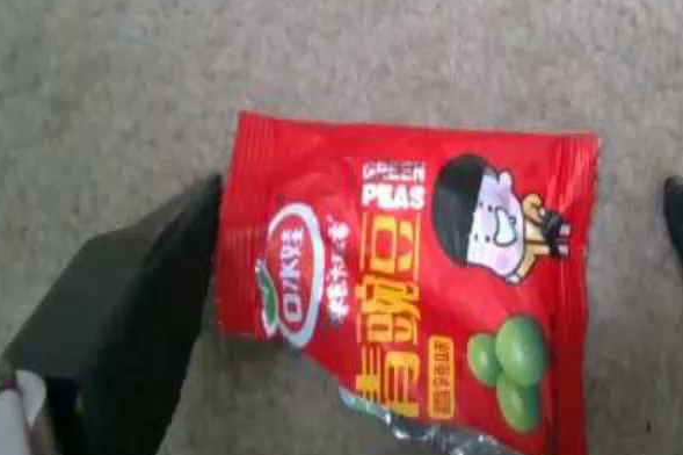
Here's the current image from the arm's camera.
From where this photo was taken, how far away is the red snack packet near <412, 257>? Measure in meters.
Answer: 0.117 m
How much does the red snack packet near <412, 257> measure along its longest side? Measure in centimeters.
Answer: 7.8 cm
